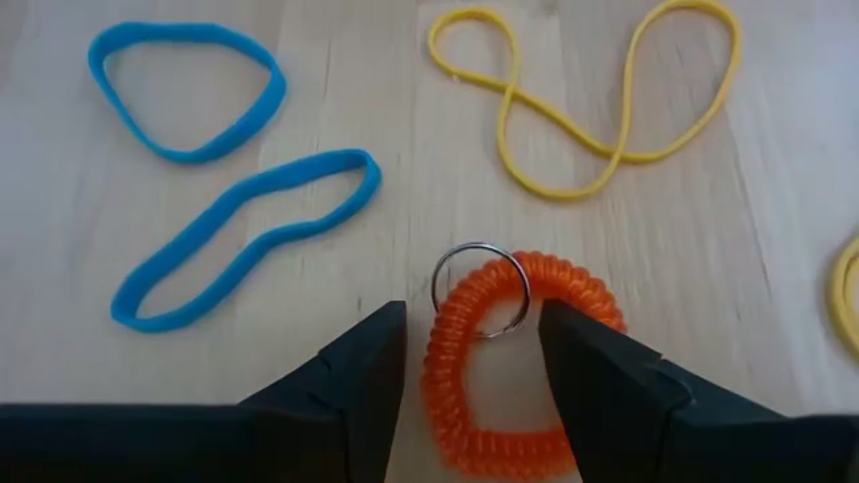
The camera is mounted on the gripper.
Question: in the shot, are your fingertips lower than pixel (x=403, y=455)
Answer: No.

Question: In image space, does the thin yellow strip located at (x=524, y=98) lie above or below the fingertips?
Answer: Above.

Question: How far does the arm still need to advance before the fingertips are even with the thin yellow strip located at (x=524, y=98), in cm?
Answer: 3.6 centimetres.

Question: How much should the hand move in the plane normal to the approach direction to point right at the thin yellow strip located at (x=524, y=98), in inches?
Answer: Right: 0.6 inches; up: 2.1 inches.

